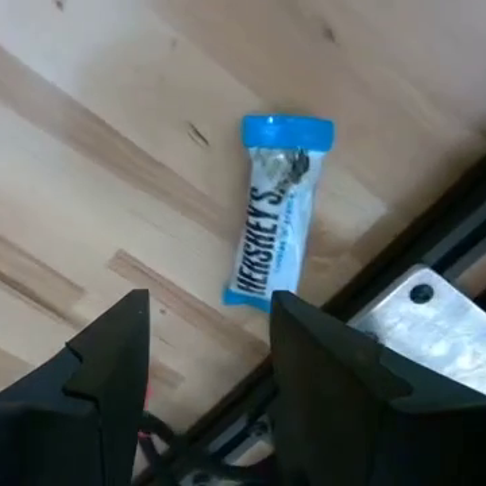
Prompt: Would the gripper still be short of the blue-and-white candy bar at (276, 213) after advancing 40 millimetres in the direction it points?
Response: Yep

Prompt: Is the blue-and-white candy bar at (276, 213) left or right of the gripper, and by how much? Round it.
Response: Right 1 inch

